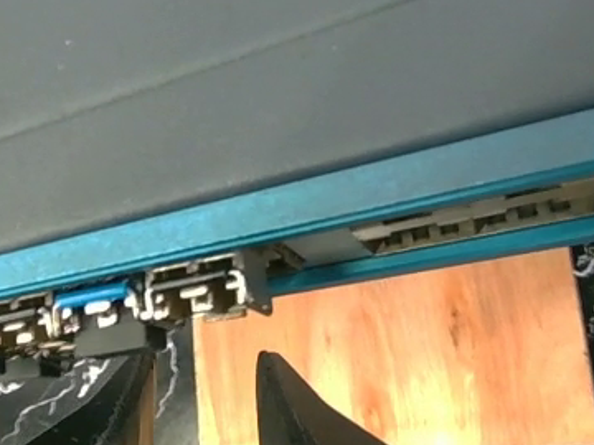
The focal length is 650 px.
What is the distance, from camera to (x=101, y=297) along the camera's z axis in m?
0.081

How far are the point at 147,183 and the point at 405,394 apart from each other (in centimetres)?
30.7

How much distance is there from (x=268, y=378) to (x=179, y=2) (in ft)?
0.234

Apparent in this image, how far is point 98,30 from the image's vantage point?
82 mm

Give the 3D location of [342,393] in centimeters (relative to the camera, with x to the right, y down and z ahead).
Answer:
(2.5, 9.8, 36.8)

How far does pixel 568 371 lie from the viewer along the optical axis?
1.076 feet

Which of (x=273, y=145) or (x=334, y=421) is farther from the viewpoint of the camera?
(x=334, y=421)

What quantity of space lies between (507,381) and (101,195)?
0.304m

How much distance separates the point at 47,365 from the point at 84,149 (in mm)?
45

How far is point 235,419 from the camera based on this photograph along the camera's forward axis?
0.391 m

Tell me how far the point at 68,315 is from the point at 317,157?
4.2 cm

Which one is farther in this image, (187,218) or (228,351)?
(228,351)

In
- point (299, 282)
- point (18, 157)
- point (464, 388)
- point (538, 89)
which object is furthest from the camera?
point (464, 388)

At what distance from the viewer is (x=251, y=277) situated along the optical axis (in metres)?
0.078

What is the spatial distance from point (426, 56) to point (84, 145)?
0.041 meters

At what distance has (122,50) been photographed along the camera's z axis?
0.080 meters

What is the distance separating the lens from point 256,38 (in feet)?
0.238

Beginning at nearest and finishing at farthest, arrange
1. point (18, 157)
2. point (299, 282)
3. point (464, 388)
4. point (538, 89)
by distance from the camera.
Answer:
point (538, 89) < point (18, 157) < point (299, 282) < point (464, 388)

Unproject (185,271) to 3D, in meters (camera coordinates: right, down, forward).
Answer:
(-0.014, 0.006, 0.079)

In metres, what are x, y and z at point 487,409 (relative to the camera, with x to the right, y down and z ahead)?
(0.097, 0.096, 0.338)

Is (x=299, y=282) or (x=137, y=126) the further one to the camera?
(x=299, y=282)

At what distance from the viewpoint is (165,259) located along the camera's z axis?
0.073 metres

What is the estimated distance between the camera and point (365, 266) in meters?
0.100
